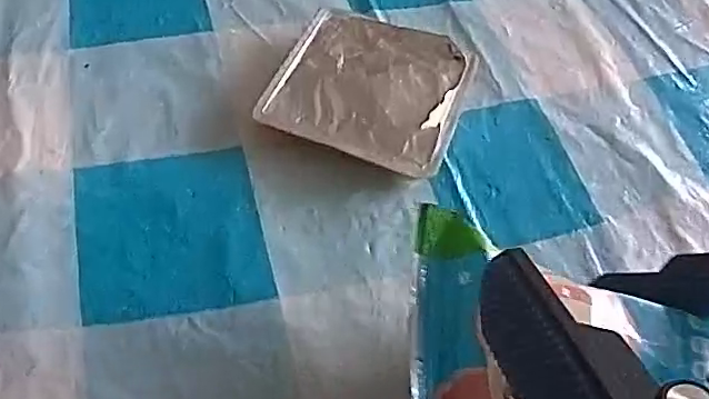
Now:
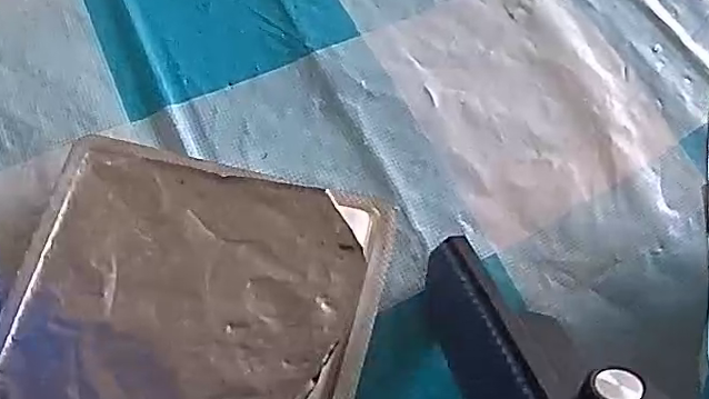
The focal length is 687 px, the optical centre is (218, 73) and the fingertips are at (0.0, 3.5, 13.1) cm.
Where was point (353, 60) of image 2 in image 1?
[469, 9]
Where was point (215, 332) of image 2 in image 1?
[400, 81]
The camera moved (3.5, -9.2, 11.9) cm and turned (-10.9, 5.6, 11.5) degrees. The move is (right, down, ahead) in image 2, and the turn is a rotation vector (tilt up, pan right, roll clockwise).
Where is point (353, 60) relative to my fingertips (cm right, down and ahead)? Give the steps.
Same point in image 1: (469, 9)
Lens distortion: small
Corrected for the turn = (469, 9) rotated by (10.9, -5.6, -11.5) degrees = (374, -166)
Parallax in y = -166 - 60 = -226 px
Pixels from centre = -166 - 73 = -239 px
Depth = (focal length · move down - pixels from centre · move ahead) / parallax = (687 · (-9.2) - (-239) · 11.9) / (-226) = (-6320.4 - (-2844.1)) / (-226) = -3476.3 / (-226) = 15.4 cm
Right of the camera = (x - centre x) · depth / focal length = (353 - 218) · 15.4 / 687 = 3.0 cm
Down from the camera = (y - centre y) · depth / focal length = (60 - 73) · 15.4 / 687 = -0.3 cm
From the fingertips = (right, down, depth) - fingertips = (3.0, -0.3, 15.4) - (0.0, 3.5, 13.1) = (3.0, -3.8, 2.3) cm
Would the fingertips close on that exact spot? no
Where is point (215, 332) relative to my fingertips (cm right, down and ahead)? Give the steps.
Same point in image 1: (400, 81)
Lens distortion: small
Corrected for the turn = (400, 81) rotated by (10.9, -5.6, -11.5) degrees = (318, -79)
Parallax in y = -79 - 332 = -411 px
Pixels from centre = -79 - 73 = -152 px
Depth = (focal length · move down - pixels from centre · move ahead) / parallax = (687 · (-9.2) - (-152) · 11.9) / (-411) = (-6320.4 - (-1808.8)) / (-411) = -4511.6 / (-411) = 11.0 cm
Right of the camera ≈ -0.1 cm
Down from the camera ≈ 4.4 cm
From the fingertips = (right, down, depth) - fingertips = (-0.1, 4.4, 11.0) - (0.0, 3.5, 13.1) = (-0.1, 0.9, -2.1) cm
Would the fingertips close on that exact spot? yes
